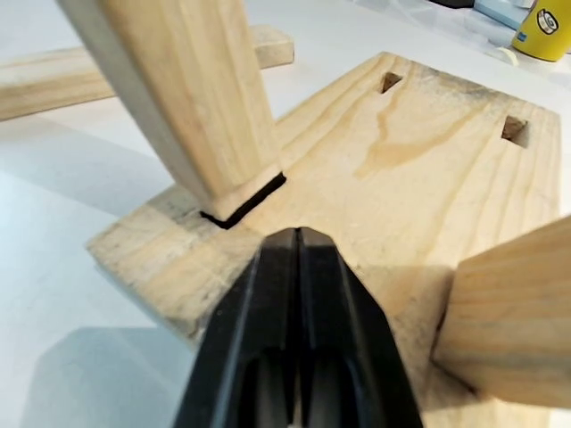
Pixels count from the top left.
When the surface at (369,206) and the surface at (85,326) are compared by camera distance, the farther is the surface at (369,206).
Measured in 3D, the distance from the surface at (85,326) to the surface at (263,254) is 0.067 metres.
The depth of the surface at (545,52) is 0.347 metres.
The segment joining the surface at (285,125) and the surface at (369,206) has a length of 0.064 metres.
Of the surface at (285,125) and the surface at (274,234), the camera is farther from the surface at (285,125).
The surface at (263,254) appears at a camera distance of 0.078 metres.
From where the picture was taken, the surface at (155,297) is about 0.084 metres away.
